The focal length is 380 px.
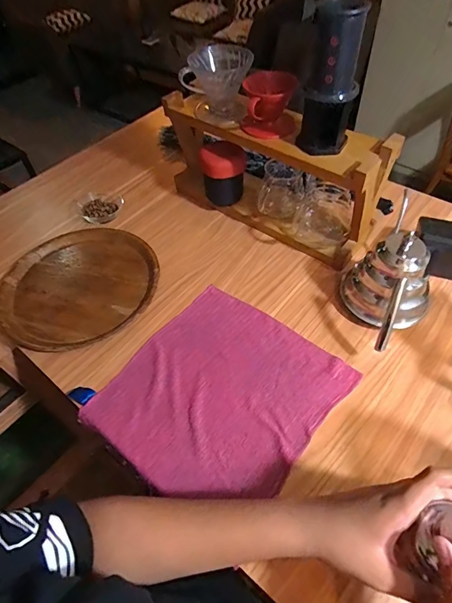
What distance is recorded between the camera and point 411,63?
6.434 feet

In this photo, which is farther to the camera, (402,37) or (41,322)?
(402,37)

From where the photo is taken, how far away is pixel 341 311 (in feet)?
2.147

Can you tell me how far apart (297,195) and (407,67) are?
5.832 ft

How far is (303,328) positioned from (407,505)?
1.094 ft

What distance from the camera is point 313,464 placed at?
50.5cm

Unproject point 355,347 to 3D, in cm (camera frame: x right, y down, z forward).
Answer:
(21.1, 7.5, 61.1)

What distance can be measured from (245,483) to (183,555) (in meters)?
0.137

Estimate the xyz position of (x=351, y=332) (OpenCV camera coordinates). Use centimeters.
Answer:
(21.0, 5.2, 62.9)

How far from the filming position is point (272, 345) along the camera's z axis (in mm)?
619

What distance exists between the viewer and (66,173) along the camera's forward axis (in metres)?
0.967

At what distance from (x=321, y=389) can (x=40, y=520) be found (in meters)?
0.395

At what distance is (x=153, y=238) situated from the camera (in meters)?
0.791

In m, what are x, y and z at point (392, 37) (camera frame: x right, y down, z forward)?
(0.853, -1.348, 1.917)

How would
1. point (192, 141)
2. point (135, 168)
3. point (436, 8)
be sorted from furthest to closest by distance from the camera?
point (436, 8) → point (135, 168) → point (192, 141)

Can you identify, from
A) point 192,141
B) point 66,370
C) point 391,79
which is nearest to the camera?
point 66,370

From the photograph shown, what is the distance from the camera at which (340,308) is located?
0.658 metres

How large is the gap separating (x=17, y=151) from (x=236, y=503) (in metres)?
1.953

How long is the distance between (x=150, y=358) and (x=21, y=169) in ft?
5.660

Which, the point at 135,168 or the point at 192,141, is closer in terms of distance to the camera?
the point at 192,141

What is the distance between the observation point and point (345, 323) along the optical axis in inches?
25.16

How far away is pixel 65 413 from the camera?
95.9 cm
